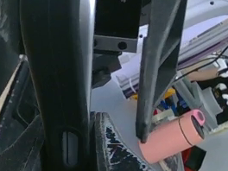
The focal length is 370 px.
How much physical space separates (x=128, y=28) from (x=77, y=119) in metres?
0.160

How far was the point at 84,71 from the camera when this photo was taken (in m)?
0.088

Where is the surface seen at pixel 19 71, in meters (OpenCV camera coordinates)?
(-0.152, -0.022, 0.585)

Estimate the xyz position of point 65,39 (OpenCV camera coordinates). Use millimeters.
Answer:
(-10, -10, 78)

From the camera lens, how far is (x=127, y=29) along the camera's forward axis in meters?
0.247

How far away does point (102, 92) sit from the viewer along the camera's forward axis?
818 mm

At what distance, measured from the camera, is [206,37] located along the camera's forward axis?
0.862 metres

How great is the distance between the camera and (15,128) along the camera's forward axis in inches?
20.06

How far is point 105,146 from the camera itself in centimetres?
10.5

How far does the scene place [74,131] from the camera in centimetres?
9.6

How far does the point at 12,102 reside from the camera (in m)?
0.529

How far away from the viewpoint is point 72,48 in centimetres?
8.0

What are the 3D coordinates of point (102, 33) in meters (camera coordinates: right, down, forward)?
(-0.008, -0.036, 0.249)
